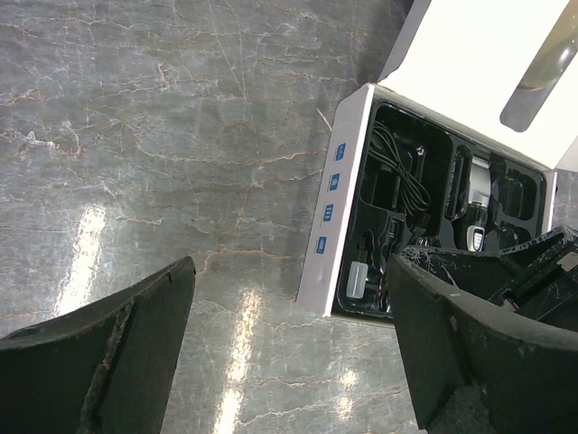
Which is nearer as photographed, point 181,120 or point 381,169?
point 181,120

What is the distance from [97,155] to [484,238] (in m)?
0.381

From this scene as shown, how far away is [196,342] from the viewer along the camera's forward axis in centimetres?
30.5

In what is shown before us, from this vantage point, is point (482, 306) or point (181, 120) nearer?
point (482, 306)

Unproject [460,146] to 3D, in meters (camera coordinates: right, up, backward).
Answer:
(0.172, 0.075, -0.364)

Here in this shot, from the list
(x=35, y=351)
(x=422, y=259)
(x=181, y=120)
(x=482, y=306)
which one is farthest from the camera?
(x=181, y=120)

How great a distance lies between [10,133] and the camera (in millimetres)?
256

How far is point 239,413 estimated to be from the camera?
31.8 centimetres

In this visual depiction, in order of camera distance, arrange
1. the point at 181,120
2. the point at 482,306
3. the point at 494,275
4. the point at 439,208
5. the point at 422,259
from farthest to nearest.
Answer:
the point at 439,208 → the point at 181,120 → the point at 422,259 → the point at 494,275 → the point at 482,306

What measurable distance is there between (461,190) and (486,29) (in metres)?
0.148

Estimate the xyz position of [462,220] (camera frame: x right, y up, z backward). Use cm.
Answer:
(17.8, -0.2, -37.1)

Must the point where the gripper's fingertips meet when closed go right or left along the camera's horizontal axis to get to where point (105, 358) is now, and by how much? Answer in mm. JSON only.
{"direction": "left", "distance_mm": 40}

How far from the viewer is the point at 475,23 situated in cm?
30.0

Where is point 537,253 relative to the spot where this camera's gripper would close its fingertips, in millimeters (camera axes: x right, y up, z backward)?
(149, -3, -62)

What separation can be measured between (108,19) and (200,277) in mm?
224

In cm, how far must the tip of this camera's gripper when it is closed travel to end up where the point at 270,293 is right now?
19.2

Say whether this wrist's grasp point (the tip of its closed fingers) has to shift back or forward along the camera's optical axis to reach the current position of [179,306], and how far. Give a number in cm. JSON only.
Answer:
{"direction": "back", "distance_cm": 2.2}

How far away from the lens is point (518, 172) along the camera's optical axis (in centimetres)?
40.0

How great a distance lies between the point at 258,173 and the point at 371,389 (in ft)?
0.839

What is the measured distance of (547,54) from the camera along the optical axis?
0.341 meters

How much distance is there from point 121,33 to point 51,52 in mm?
55

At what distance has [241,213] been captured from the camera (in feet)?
1.060

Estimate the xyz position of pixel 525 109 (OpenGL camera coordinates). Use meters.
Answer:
(0.239, 0.112, -0.361)

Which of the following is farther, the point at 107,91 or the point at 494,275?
the point at 107,91

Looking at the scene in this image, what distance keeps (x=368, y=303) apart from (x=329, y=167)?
132 millimetres

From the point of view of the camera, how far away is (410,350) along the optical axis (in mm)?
118

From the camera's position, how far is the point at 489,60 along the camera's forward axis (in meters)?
0.320
